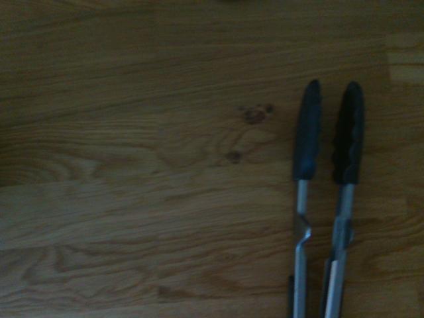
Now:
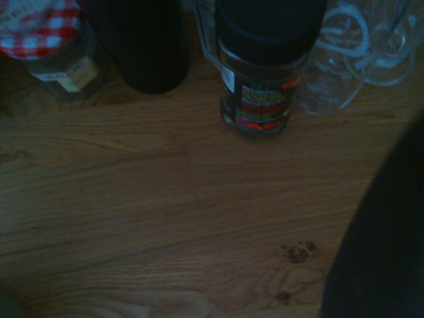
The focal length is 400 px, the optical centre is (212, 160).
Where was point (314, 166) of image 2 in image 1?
[281, 27]
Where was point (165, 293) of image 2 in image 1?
[115, 148]
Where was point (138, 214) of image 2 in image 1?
[91, 71]
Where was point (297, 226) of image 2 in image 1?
[257, 88]
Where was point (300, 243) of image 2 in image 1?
[259, 105]
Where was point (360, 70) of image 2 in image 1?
out of view
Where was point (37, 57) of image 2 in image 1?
out of view
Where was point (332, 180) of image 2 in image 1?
[299, 42]
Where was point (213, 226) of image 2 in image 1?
[169, 86]
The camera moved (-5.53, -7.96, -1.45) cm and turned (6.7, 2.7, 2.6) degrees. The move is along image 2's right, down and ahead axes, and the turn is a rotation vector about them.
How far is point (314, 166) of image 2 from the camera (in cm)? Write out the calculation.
In image 1: (281, 27)
Lens distortion: small
Without the rotation = (281, 27) rotated by (-6.7, -2.7, -2.6) degrees = (255, 75)
Disparity in y = 75 − 166 = -91 px
Pixels from centre = 75 − 160 = -85 px
Depth = (focal length × move down − pixels from centre × move ahead) / disparity = (400 × (-7.96) − (-85) × (-1.45)) / (-91) = (-3184 − 123.25) / (-91) = -3307.25 / (-91) = 36.3 cm
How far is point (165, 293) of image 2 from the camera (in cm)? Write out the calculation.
In image 1: (115, 148)
Lens distortion: small
Without the rotation = (115, 148) rotated by (-6.7, -2.7, -2.6) degrees = (95, 200)
Disparity in y = 200 − 293 = -93 px
Pixels from centre = 200 − 160 = 40 px
Depth = (focal length × move down − pixels from centre × move ahead) / disparity = (400 × (-7.96) − 40 × (-1.45)) / (-93) = (-3184 − (-58)) / (-93) = -3126 / (-93) = 33.6 cm
